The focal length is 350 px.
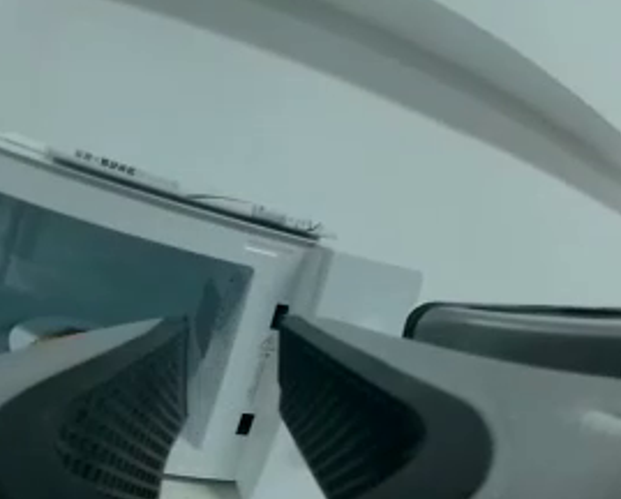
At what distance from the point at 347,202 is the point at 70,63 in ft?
1.92

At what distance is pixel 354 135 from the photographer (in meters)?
0.68

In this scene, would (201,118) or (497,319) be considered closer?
(497,319)

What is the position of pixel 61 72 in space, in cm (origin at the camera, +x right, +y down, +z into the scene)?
(-43.1, -28.7, 45.1)

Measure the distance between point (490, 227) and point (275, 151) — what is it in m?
0.58

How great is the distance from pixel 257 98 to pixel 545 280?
0.96 meters

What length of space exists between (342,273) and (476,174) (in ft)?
2.24

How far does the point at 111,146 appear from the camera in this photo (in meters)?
0.51

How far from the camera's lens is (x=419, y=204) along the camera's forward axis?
76.2cm

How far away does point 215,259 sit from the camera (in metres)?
0.28

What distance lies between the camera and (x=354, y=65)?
65.7 centimetres

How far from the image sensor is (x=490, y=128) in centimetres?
82.4

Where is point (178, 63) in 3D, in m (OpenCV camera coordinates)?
(-0.232, -0.326, 0.527)

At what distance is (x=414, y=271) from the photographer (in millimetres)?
312

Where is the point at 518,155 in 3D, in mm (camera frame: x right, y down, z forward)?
(569, -223, 876)

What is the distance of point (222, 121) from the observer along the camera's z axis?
0.58m

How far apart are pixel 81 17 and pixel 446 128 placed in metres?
0.81

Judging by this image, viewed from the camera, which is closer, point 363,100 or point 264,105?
point 264,105

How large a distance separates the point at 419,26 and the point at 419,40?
2.19 inches

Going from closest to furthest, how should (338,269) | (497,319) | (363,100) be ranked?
(497,319) < (338,269) < (363,100)

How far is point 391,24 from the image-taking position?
63.8 centimetres

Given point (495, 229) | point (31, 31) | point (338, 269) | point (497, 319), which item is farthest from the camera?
point (495, 229)

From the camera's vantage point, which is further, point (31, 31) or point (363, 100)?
point (363, 100)
